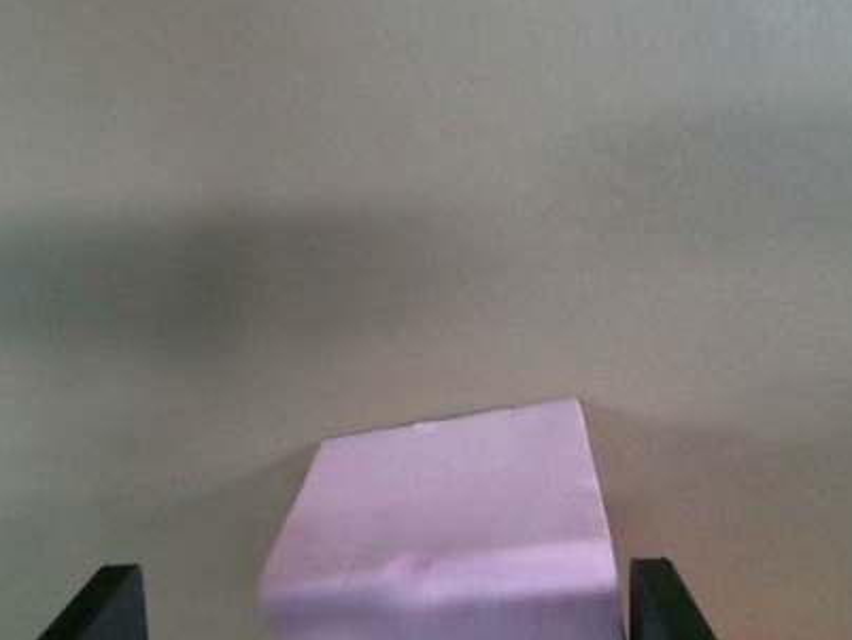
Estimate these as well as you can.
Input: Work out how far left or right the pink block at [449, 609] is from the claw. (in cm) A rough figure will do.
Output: 1 cm right to line up with the pink block at [449, 609].
